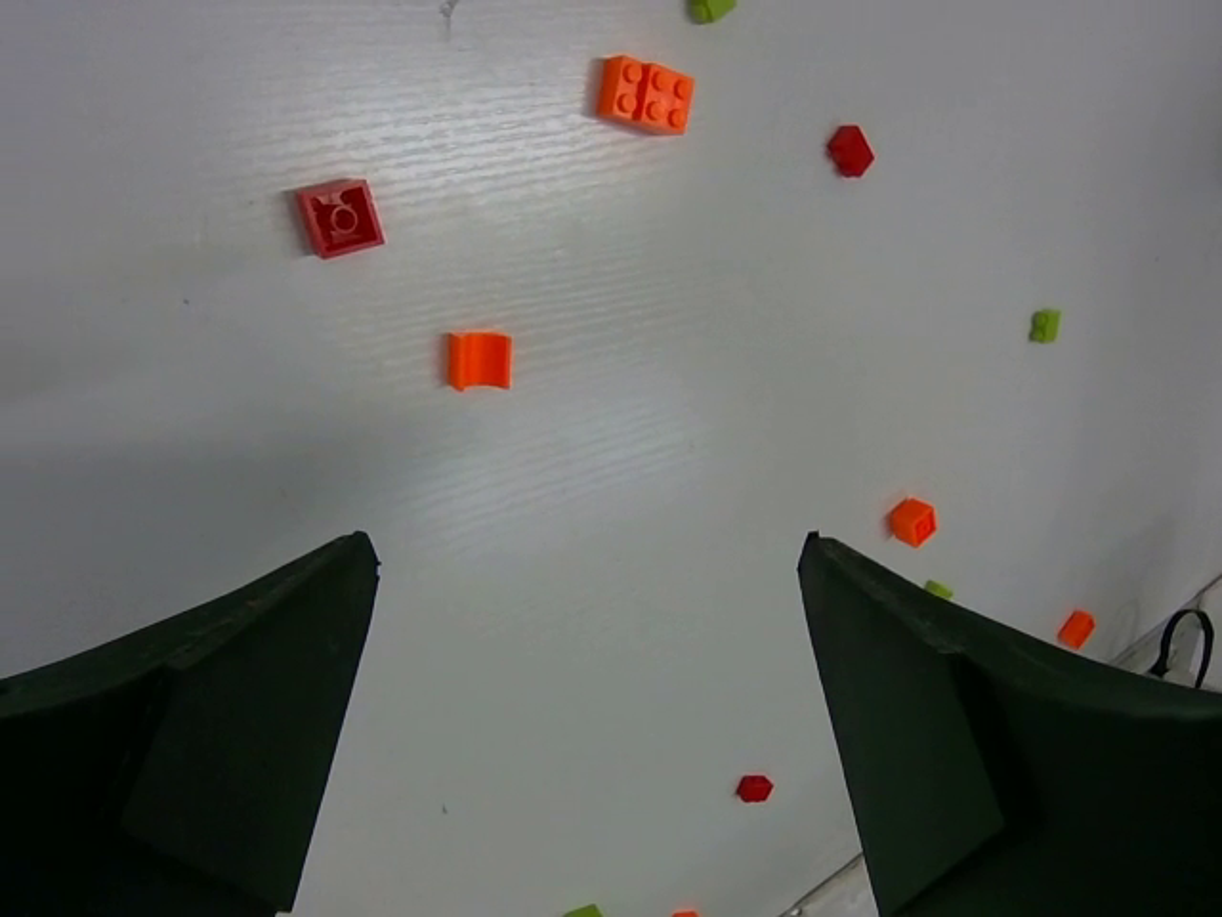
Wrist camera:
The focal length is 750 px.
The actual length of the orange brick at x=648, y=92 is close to three centimetres.
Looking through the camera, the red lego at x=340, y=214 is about nineteen centimetres away.
